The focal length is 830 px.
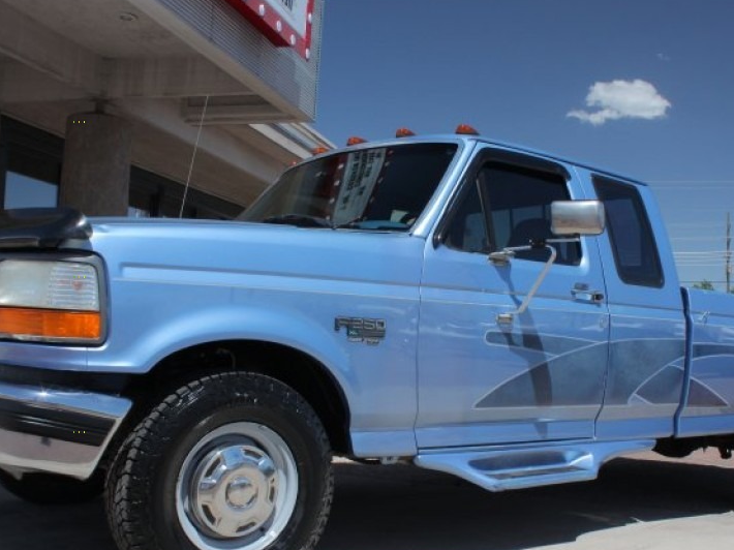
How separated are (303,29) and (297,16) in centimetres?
27

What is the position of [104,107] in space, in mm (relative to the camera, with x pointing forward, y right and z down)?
(10391, -3213, -2057)

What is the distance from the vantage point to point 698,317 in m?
4.97

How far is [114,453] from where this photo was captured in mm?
3081

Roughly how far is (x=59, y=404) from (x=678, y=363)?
11.5 feet

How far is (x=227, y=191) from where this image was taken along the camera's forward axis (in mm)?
16933

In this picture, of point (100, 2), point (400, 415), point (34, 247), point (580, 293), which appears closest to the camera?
point (34, 247)

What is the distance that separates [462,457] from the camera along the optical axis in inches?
149

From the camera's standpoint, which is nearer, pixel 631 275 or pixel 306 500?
pixel 306 500

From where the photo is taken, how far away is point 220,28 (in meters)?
8.82

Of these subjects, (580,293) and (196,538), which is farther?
(580,293)

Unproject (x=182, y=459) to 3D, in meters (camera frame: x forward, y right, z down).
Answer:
(2.99, -0.66, 0.67)

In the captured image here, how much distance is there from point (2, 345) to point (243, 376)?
86cm

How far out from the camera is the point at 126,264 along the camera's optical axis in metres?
2.97

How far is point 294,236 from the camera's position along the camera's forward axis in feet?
11.2

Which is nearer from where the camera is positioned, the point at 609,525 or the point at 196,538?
the point at 196,538

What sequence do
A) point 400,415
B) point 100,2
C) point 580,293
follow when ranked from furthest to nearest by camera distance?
1. point 100,2
2. point 580,293
3. point 400,415

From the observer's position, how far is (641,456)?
8.48 m

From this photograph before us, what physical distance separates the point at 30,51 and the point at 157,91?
4.89 ft

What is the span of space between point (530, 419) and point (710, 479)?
12.9 feet

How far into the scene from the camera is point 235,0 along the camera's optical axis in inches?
346

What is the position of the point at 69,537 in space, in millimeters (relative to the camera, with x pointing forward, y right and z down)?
(3964, -1421, 1255)

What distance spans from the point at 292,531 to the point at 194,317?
0.93m
